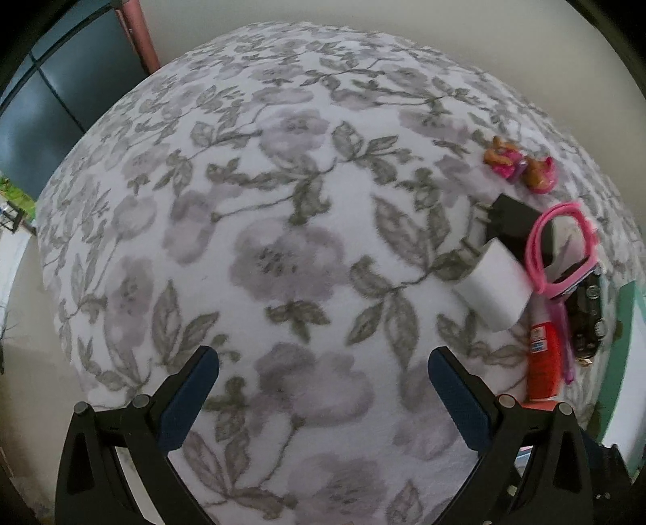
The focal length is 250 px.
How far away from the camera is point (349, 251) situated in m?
0.152

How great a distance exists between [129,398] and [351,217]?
0.208 metres

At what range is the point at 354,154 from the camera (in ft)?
0.581

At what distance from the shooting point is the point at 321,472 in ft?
0.364

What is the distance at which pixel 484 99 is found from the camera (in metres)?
0.214

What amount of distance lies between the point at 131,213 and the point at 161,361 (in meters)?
0.139

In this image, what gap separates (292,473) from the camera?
0.111 meters

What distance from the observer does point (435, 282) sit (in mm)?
144

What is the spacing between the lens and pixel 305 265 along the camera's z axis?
0.493ft

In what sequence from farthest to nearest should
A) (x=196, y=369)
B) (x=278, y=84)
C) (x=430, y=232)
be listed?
1. (x=278, y=84)
2. (x=430, y=232)
3. (x=196, y=369)

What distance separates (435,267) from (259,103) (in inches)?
9.15

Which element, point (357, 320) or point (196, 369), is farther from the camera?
point (357, 320)

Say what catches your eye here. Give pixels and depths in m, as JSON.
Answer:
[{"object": "floral blanket", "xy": [283, 201], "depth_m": 0.165}]

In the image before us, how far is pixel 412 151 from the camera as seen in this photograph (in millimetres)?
178

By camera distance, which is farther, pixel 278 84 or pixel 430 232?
pixel 278 84

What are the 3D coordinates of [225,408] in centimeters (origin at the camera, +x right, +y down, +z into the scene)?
(-5.7, 7.8, 12.4)

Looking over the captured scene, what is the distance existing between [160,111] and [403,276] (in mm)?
364

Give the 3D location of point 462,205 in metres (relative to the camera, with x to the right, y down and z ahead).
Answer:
(0.106, -0.054, 0.161)
